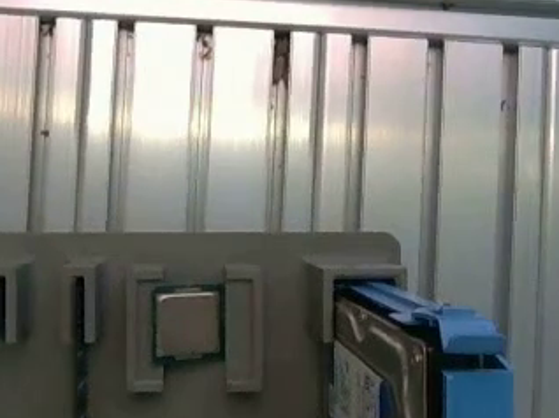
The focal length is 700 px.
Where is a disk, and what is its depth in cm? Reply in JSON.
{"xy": [380, 373], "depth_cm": 23.9}
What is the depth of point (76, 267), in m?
0.321
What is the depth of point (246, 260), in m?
0.345
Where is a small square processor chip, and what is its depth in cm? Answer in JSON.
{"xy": [185, 324], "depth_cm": 33.4}
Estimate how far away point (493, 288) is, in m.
0.358
